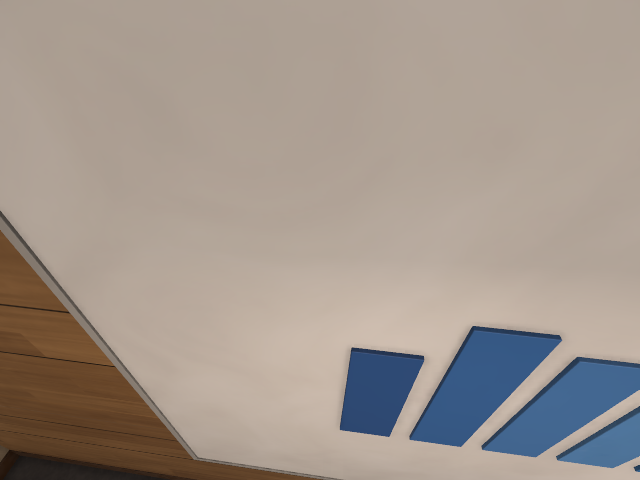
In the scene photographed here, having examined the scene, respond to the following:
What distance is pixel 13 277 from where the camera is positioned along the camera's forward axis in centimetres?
68.0

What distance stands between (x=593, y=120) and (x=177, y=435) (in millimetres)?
1290

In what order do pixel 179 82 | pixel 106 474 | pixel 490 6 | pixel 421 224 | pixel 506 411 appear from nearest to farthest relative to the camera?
pixel 490 6
pixel 179 82
pixel 421 224
pixel 506 411
pixel 106 474

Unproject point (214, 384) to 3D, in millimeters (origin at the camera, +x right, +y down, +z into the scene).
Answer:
(-251, 343, 759)

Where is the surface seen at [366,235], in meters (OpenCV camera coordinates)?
(0.058, -0.006, 0.401)

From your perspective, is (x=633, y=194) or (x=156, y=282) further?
(x=156, y=282)

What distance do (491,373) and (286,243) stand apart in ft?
1.431

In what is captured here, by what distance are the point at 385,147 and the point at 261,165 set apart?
5.32 inches

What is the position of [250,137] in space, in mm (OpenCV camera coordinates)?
(-73, -107, 333)

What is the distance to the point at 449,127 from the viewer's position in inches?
11.89

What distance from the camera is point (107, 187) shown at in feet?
1.317

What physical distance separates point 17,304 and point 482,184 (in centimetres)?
100.1

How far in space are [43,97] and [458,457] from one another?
3.756 feet

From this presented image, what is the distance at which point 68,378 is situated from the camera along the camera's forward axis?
1027mm

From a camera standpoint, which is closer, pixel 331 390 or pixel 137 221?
pixel 137 221

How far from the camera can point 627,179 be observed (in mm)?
314

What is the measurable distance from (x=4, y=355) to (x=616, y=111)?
4.821 ft

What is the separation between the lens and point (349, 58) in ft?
0.900

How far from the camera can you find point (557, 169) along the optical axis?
31.6 cm

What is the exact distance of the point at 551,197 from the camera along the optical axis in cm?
33.6

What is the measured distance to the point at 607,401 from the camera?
0.575 m

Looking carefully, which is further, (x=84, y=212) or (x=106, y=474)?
(x=106, y=474)

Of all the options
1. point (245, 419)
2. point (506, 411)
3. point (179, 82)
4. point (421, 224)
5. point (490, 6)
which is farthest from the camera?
point (245, 419)
